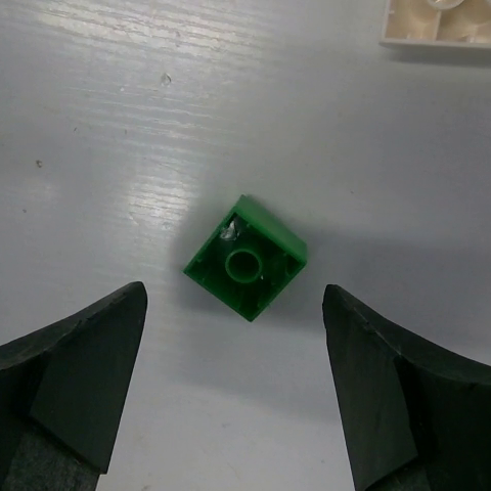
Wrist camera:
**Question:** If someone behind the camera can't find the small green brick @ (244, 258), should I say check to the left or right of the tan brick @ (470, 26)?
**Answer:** left

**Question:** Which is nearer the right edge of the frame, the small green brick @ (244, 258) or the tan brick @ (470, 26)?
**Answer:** the tan brick

